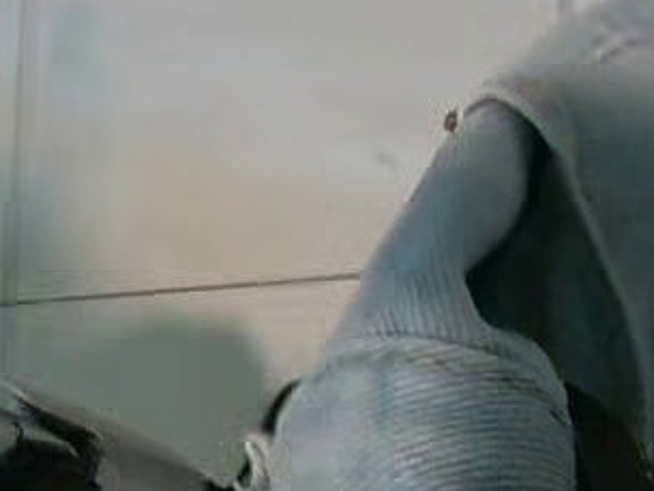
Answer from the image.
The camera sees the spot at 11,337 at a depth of 90.2 centimeters.
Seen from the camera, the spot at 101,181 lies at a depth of 87.3 centimeters.
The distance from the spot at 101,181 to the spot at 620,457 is 83.4 centimeters.
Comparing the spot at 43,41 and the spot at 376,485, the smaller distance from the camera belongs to the spot at 376,485.
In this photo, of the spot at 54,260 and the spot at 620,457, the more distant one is the spot at 54,260.
